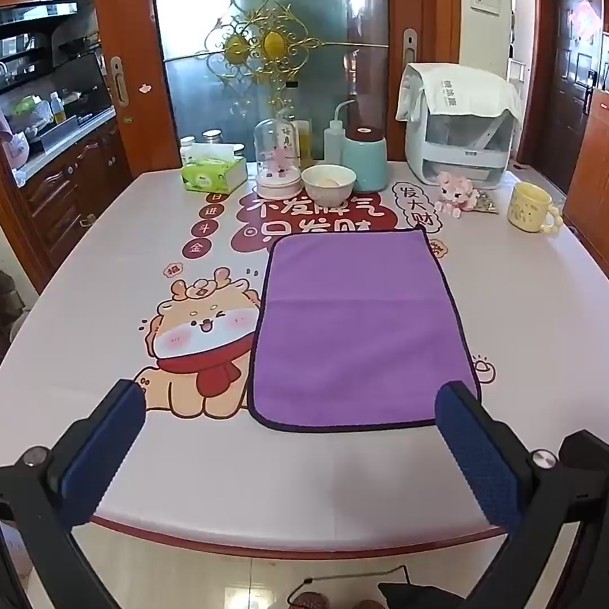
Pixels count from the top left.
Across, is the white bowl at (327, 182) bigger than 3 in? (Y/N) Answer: Y.
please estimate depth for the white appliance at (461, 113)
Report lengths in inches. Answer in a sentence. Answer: The white appliance at (461, 113) appears at a camera distance of 24.1 in.
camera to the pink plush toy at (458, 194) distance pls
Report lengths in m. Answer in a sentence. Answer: The pink plush toy at (458, 194) lies at roughly 0.647 m from the camera.
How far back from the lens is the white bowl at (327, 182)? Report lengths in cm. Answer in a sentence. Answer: The camera is separated from the white bowl at (327, 182) by 72.1 cm.
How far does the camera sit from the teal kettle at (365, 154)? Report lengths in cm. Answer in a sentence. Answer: Measured from the camera, the teal kettle at (365, 154) is 69.2 cm away.
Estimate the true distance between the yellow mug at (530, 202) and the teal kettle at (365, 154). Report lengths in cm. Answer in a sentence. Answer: A string stretched from the yellow mug at (530, 202) to the teal kettle at (365, 154) would measure 37.6 cm.
